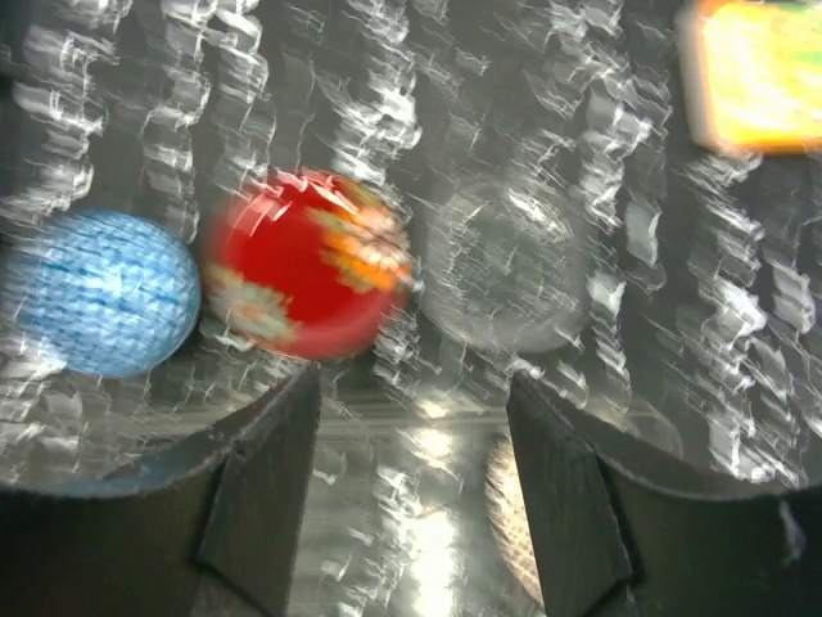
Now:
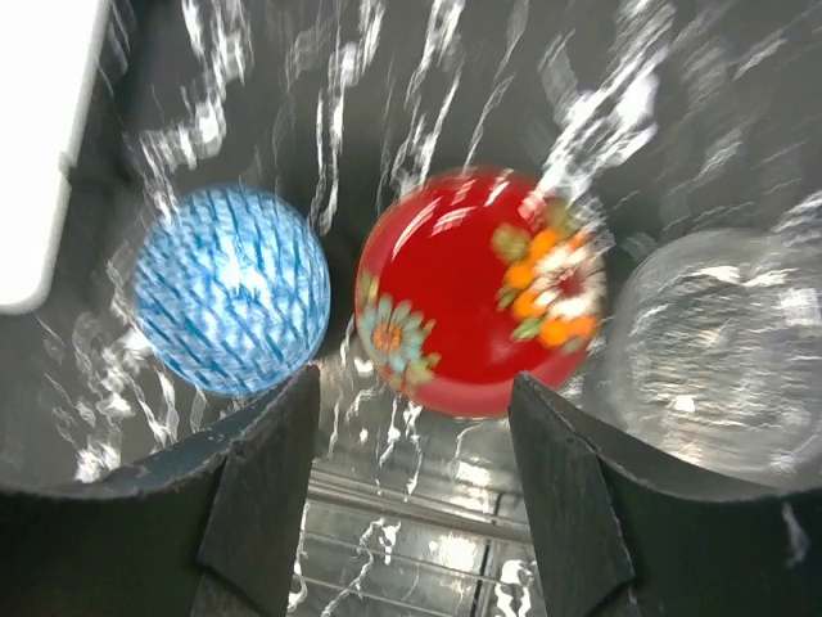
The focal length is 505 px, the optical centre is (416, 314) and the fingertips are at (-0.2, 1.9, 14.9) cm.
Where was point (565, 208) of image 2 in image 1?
[371, 192]
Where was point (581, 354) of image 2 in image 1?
[405, 291]
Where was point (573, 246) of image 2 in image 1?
[382, 216]
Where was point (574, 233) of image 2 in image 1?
[381, 208]
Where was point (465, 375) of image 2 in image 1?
[323, 329]
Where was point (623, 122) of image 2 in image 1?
[400, 128]
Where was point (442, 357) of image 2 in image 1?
[303, 320]
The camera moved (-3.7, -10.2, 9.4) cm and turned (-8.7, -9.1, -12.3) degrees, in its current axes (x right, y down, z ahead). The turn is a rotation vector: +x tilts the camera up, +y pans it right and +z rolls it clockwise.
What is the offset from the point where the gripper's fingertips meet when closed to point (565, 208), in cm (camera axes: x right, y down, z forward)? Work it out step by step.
In image 1: (371, 192)
Lens distortion: small
Without the rotation = (371, 192) rotated by (8.7, 9.1, 12.3) degrees = (488, 109)
Parallax in y = 109 − 208 = -99 px
Pixels from centre = 109 − 314 = -205 px
Depth = (focal length × move down − pixels from centre × move ahead) ÷ parallax = (505 × (-10.2) − (-205) × 9.4) ÷ (-99) = (-5151 − (-1927)) ÷ (-99) = -3224 ÷ (-99) = 32.6 cm
Right of the camera = (x − centre x) × depth ÷ focal length = (565 − 416) × 32.6 ÷ 505 = 9.6 cm
Down from the camera = (y − centre y) × depth ÷ focal length = (208 − 314) × 32.6 ÷ 505 = -6.8 cm
From the fingertips = (right, down, depth) − fingertips = (9.6, -6.8, 32.6) − (-0.2, 1.9, 14.9) = (9.8, -8.7, 17.7) cm
If I closed now, would that point be between the fingertips? no
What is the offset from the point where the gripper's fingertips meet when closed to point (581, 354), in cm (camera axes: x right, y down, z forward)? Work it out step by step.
In image 1: (405, 291)
Lens distortion: small
Without the rotation = (405, 291) rotated by (8.7, 9.1, 12.3) degrees = (499, 220)
Parallax in y = 220 − 354 = -134 px
Pixels from centre = 220 − 314 = -94 px
Depth = (focal length × move down − pixels from centre × move ahead) ÷ parallax = (505 × (-10.2) − (-94) × 9.4) ÷ (-134) = (-5151 − (-883.6)) ÷ (-134) = -4267.4 ÷ (-134) = 31.8 cm
Right of the camera = (x − centre x) × depth ÷ focal length = (581 − 416) × 31.8 ÷ 505 = 10.4 cm
Down from the camera = (y − centre y) × depth ÷ focal length = (354 − 314) × 31.8 ÷ 505 = 2.5 cm
From the fingertips = (right, down, depth) − fingertips = (10.4, 2.5, 31.8) − (-0.2, 1.9, 14.9) = (10.6, 0.6, 16.9) cm
If I closed now, would that point be between the fingertips? no
